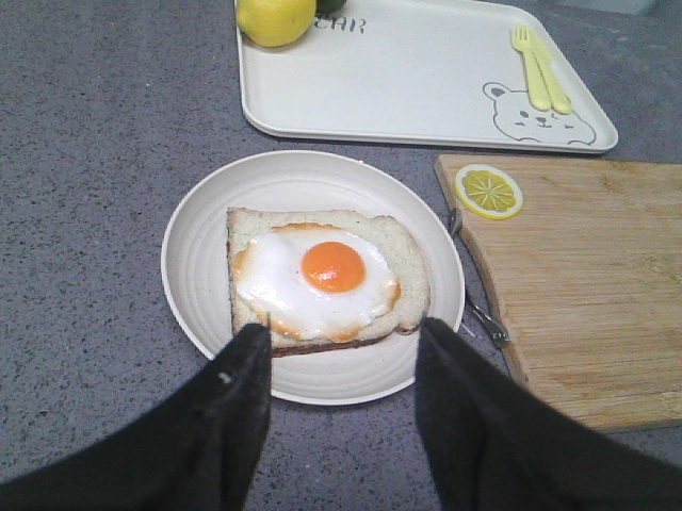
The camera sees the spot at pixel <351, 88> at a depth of 51 centimetres.
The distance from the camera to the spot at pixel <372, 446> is 30 centimetres.
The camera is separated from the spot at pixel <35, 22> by 47 centimetres.
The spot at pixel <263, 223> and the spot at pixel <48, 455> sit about 18 centimetres from each other.
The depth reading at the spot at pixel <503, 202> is 43 centimetres.
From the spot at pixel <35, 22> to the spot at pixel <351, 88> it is 29 centimetres.
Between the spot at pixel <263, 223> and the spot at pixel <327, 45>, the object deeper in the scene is the spot at pixel <327, 45>.
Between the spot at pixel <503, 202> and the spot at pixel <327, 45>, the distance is 25 centimetres.
